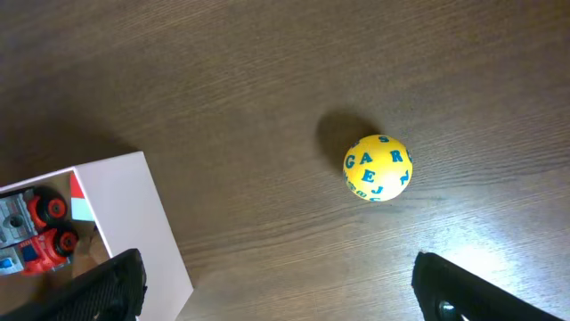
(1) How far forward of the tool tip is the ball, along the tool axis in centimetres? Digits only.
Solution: 16.2
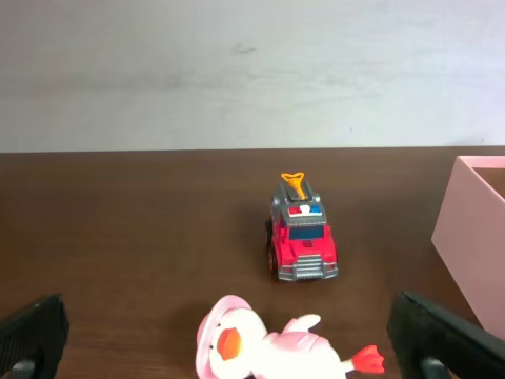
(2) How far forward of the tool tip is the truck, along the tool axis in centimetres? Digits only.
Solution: 20.1
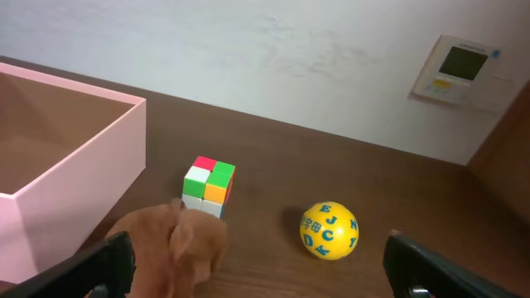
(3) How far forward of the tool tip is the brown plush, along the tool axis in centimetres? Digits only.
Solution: 8.7
